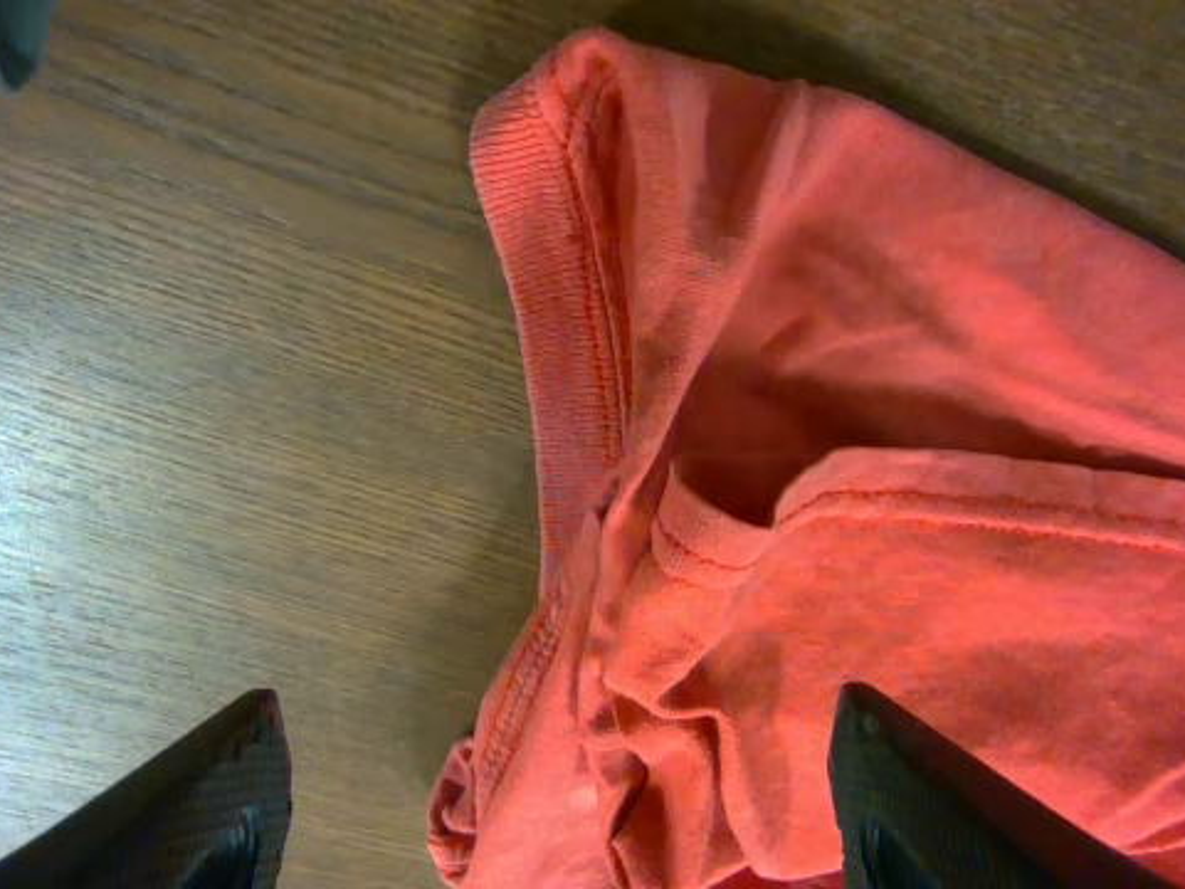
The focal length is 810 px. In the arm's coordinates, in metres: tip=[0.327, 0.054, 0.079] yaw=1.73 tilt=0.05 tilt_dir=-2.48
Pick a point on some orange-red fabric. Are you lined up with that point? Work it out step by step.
Orange-red fabric: at (934, 435)
Going straight down, the gripper lands at: (571, 460)
Gap right in the picture ≈ 0.077 m
Gap up in the picture ≈ 0.005 m
Picture right, in the arm's axes = (cos(yaw), sin(yaw)) = (cos(1.73), sin(1.73)) = (-0.159, 0.987)
Picture up, in the arm's axes = (-sin(yaw), cos(yaw)) = (-0.987, -0.159)
Move = gap right × picture right + gap up × picture up = 0.077 × (-0.159, 0.987) + 0.005 × (-0.987, -0.159) = (-0.017, 0.075) m
Goal = tip + move = (0.327, 0.054) + (-0.017, 0.075) = (0.310, 0.129) m
Distance to move = √((-0.017)² + 0.075²) = 0.077 m
Lined up (within 0.02 m)? 0.077 ≥ 0.02, so no
